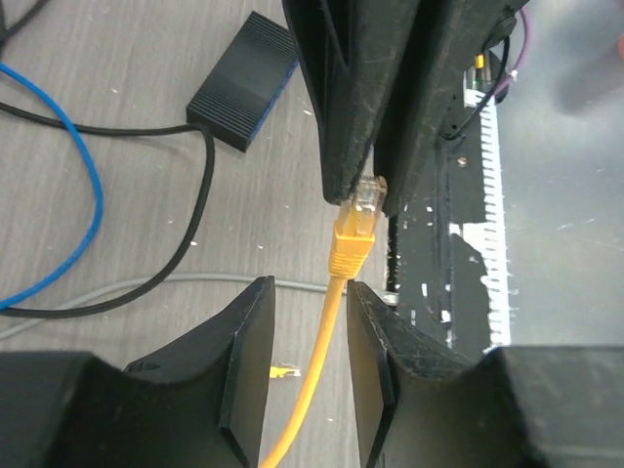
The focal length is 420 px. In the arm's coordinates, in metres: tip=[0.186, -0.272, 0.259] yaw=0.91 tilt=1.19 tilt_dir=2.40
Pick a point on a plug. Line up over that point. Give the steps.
Plug: pixel (357, 229)
Going straight down, the gripper lands at: (256, 336)
Gap right in the picture ≈ 0.013 m
Gap up in the picture ≈ 0.016 m
Picture right, in the arm's axes = (cos(yaw), sin(yaw)) = (cos(0.91), sin(0.91)) = (0.614, 0.790)
Picture up, in the arm's axes = (-sin(yaw), cos(yaw)) = (-0.790, 0.614)
Move = gap right × picture right + gap up × picture up = 0.013 × (0.614, 0.790) + 0.016 × (-0.790, 0.614) = (-0.005, 0.020) m
Target = tip + move = (0.186, -0.272) + (-0.005, 0.020) = (0.181, -0.252) m
Length of the move = √((-0.005)² + 0.020²) = 0.021 m
Lined up already (within 0.02 m)? 0.021 ≥ 0.02, so no
